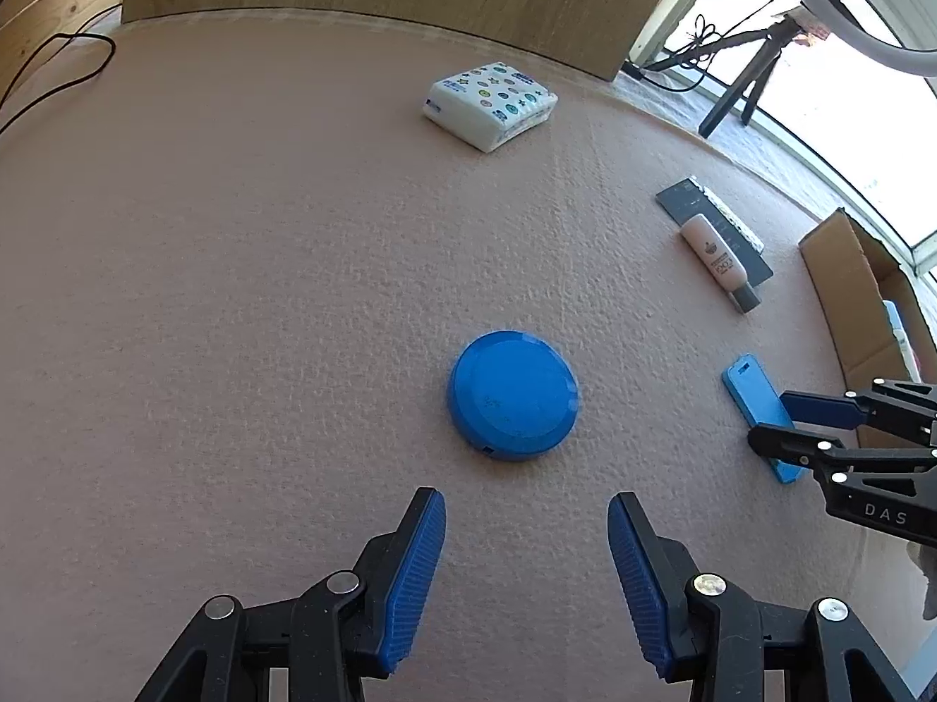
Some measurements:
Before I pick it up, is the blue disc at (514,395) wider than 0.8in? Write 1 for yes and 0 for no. 1
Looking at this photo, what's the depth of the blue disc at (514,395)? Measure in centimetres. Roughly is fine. 16cm
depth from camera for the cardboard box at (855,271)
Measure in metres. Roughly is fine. 0.29m
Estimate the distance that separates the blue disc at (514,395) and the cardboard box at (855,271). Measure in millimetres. 334mm
